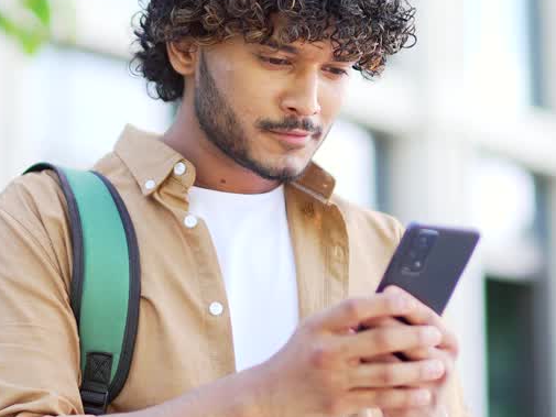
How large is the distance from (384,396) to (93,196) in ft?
1.91

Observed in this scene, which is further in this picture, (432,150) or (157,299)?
(432,150)

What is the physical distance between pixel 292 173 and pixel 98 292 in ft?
1.09

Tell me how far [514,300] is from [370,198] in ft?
9.43

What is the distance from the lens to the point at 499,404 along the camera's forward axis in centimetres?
1550

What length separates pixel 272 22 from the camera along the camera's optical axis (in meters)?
2.23

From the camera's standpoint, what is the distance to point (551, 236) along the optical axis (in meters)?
15.6

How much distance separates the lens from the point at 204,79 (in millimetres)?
2333

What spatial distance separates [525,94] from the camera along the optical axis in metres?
15.6

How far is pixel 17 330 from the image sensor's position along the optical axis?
206cm

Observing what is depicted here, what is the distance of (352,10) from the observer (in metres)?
2.24

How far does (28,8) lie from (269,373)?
3.14 metres

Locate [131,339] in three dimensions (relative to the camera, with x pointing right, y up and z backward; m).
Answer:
(-0.20, -0.18, -2.17)

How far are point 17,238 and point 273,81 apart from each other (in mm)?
422

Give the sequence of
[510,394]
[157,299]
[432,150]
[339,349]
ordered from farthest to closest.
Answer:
[510,394] > [432,150] > [157,299] > [339,349]

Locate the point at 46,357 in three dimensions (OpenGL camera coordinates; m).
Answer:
(-0.30, -0.19, -2.05)

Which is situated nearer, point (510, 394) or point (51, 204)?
point (51, 204)

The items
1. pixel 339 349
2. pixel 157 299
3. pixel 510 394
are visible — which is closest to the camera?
pixel 339 349

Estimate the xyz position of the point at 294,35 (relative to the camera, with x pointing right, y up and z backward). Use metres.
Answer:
(0.02, 0.24, -2.21)

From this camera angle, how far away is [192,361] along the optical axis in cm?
219

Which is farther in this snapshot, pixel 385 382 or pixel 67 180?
pixel 67 180

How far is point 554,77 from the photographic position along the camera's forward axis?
51.1 feet

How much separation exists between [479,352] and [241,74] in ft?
37.6
